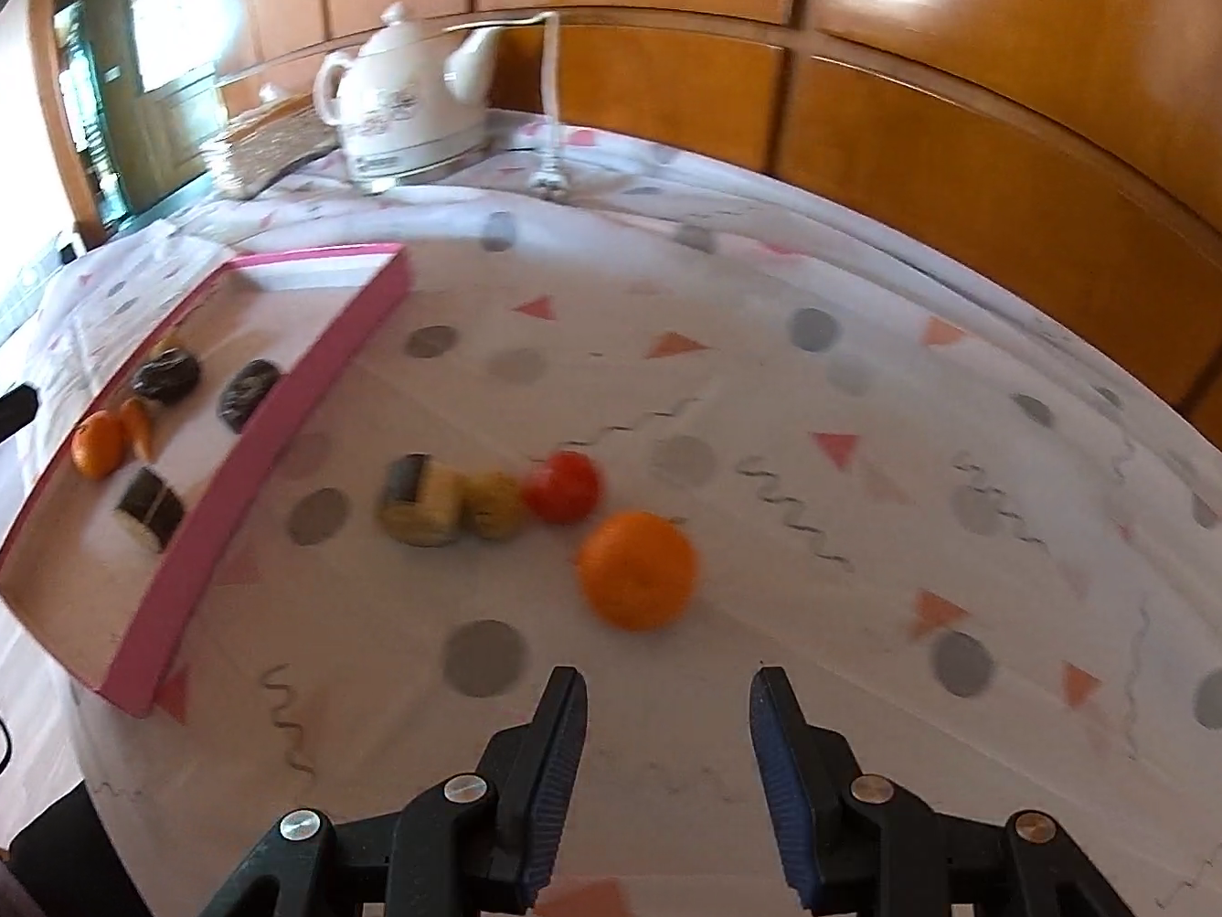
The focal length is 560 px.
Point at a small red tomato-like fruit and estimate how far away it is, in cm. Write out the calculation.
Location: (564, 486)
Edge pixels: (535, 517), (593, 464)
Size in the image = √((593 − 535)² + (517 − 464)²) = 79 px
Actual size ≈ 3.0 cm
Distance from the camera = focal length × actual size / size in the image = 560 × 3.0 / 79 = 21.3 cm
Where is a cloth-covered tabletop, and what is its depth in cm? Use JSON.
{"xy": [863, 407], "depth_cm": 28.1}
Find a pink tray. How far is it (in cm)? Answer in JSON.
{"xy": [314, 393], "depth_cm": 24.1}
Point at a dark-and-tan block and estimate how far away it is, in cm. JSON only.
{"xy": [418, 500], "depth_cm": 19.0}
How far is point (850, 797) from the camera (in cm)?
7.4
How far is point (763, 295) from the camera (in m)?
0.311
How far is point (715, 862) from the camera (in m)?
0.158
